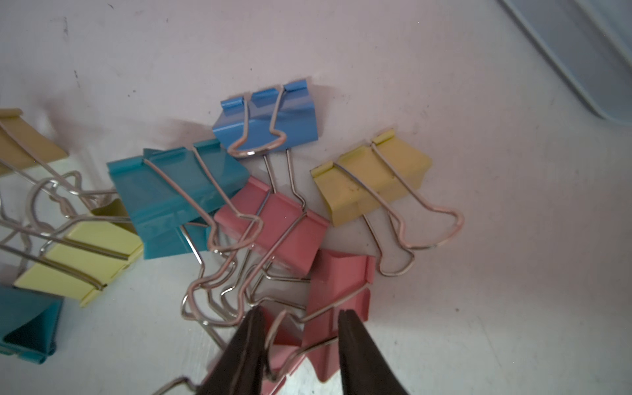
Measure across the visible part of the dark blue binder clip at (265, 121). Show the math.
Physical span ~ 5.1 cm
Edges: (215, 135), (314, 109)
Span in pixels = sqrt((314 - 215)**2 + (135 - 109)**2) = 102 px
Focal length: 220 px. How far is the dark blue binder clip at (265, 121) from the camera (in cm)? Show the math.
Distance from the camera = focal length * physical span / span in pixels = 220 * 5.1 / 102 = 11.0 cm
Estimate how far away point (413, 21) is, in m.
0.130
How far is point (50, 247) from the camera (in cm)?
11.1
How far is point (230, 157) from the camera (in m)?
0.117
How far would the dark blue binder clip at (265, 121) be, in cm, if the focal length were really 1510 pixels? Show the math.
Distance from the camera = focal length * physical span / span in pixels = 1510 * 5.1 / 102 = 75.5 cm
